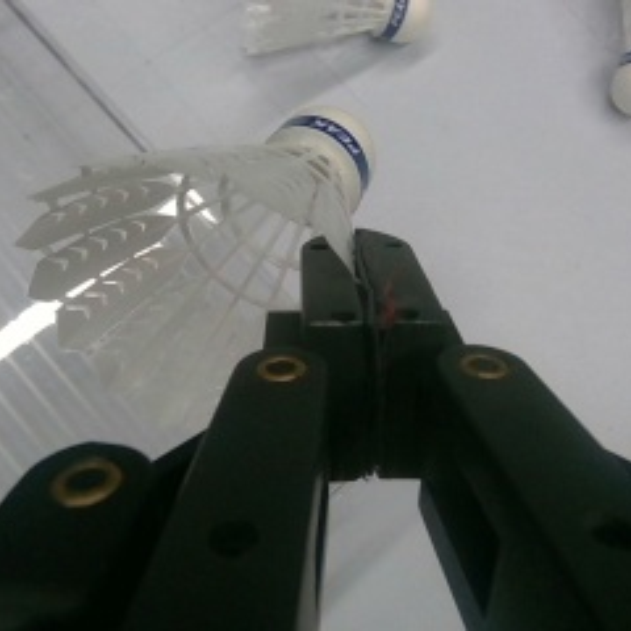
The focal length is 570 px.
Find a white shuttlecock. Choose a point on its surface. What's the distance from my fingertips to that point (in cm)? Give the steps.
Where the fingertips would meet: pixel (346, 291), depth ≈ 10.8 cm
White shuttlecock: pixel (272, 32), depth ≈ 25.6 cm
Ahead = object depth - fingertip depth = 25.6 - 10.8 = 14.8 cm
Right of the fingertips ≈ -2.7 cm
Down from the fingertips ≈ -12.3 cm
Distance = √(ahead² + right² + down²) = √(14.8² + (-2.7)² + (-12.3)²) = 19.4 cm
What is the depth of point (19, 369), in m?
0.21
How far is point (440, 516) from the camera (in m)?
0.08
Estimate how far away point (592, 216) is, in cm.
25.7
